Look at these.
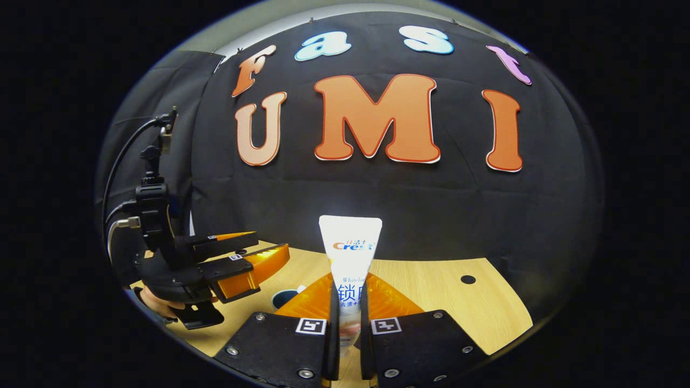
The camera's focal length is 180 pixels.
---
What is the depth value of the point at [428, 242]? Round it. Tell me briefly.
Its depth is about 20 inches.

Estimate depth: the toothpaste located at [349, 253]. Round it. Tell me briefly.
It's about 5 inches away.

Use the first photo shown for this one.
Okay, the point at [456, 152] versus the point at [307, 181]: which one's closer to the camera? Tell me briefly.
Looks like the point at [456, 152].

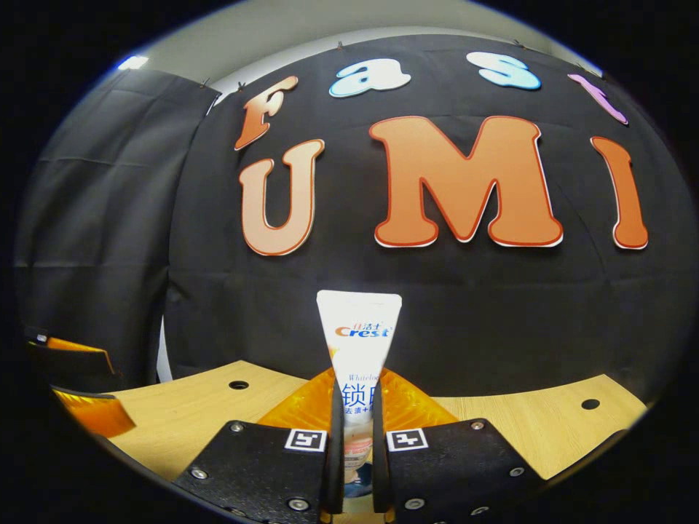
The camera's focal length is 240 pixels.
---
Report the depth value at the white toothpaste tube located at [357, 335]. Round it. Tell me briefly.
5 inches or so.

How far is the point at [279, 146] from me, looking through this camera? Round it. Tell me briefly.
The point at [279, 146] sits about 22 inches away.

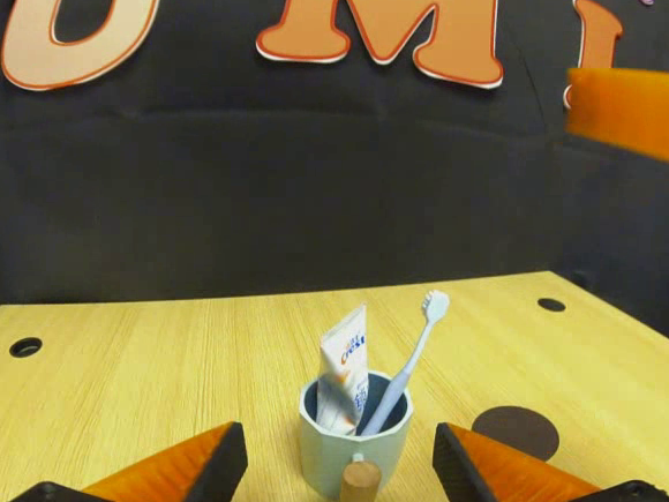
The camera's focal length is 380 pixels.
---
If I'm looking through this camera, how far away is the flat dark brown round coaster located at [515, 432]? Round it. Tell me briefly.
That's 12 inches.

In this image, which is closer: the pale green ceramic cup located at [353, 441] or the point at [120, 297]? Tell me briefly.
The pale green ceramic cup located at [353, 441], I think.

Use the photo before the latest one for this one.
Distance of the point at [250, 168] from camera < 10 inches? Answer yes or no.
No

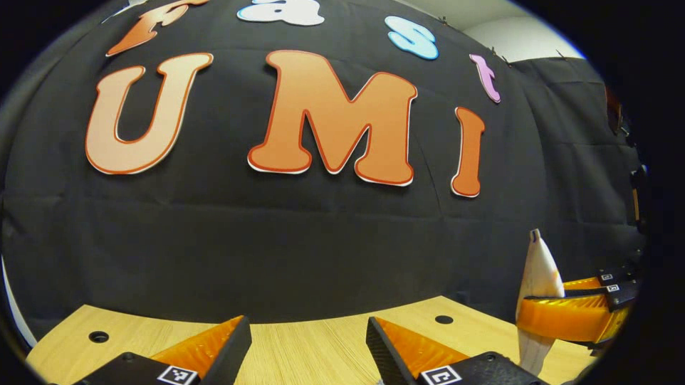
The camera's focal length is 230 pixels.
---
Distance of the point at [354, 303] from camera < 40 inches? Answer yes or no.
Yes

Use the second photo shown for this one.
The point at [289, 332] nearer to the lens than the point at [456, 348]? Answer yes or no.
No

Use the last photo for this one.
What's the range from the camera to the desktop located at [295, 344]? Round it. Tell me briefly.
Depth: 15 inches.

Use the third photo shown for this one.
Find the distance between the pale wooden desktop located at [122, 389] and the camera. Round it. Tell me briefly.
Somewhere near 14 inches.

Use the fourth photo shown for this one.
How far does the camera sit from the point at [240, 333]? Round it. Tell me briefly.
Looks like 4 inches.

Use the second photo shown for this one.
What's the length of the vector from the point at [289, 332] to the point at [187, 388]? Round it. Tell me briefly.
It's about 14 inches.

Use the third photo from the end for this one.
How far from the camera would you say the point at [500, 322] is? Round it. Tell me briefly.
It's 14 inches away.

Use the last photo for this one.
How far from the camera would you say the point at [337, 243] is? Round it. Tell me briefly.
It's roughly 20 inches from the lens.

